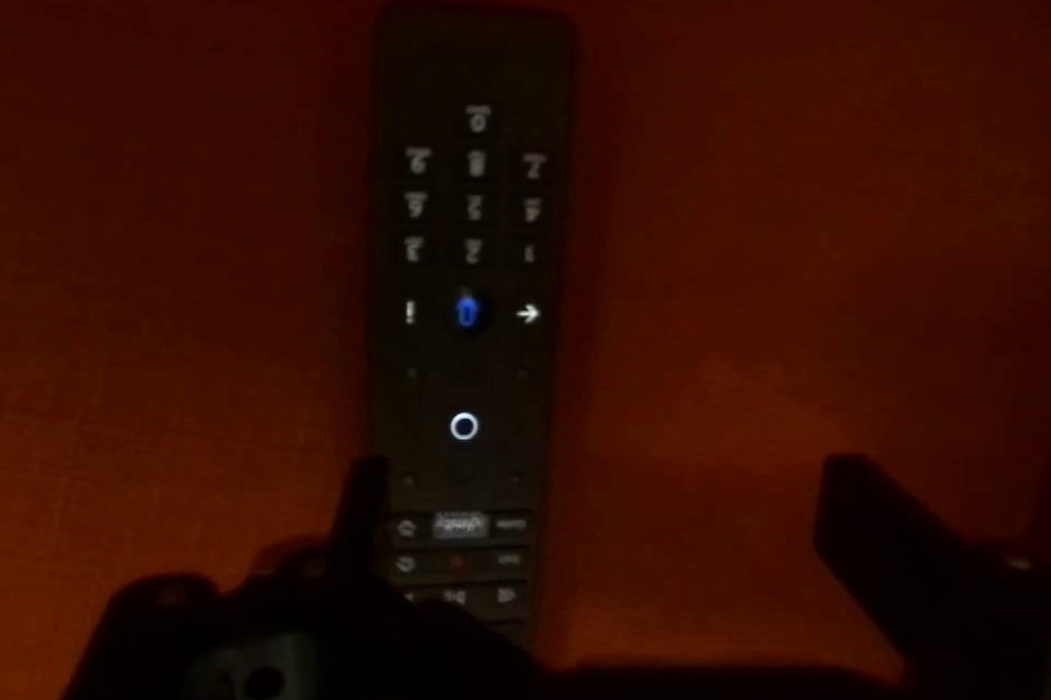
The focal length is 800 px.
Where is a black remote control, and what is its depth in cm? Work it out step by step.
Position in the image: (471, 94)
Opposite edges: (370, 319), (554, 327)
Apparent size = sqrt((554 - 370)^2 + (327 - 319)^2) = 184 px
Actual size ≈ 4.5 cm
Distance = focal length * actual size / apparent size = 800 * 4.5 / 184 = 19.6 cm
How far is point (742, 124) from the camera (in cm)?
21.0
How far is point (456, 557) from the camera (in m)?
0.203
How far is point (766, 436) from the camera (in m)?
0.225
